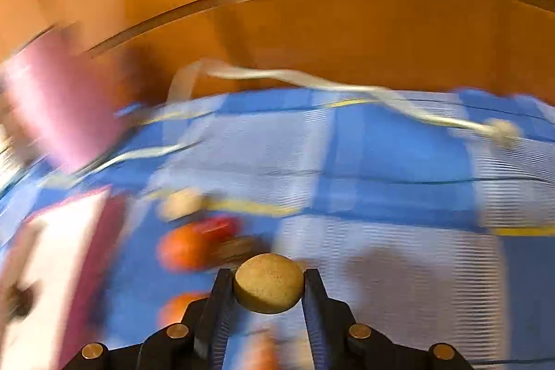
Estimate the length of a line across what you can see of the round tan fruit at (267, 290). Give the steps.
Physical size ≈ 2.6 cm
Edges: (266, 314), (271, 253)
Size in the image = √((271 − 266)² + (314 − 253)²) = 61 px
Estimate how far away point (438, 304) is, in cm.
16.1
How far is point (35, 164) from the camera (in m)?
0.545
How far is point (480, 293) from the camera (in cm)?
15.4
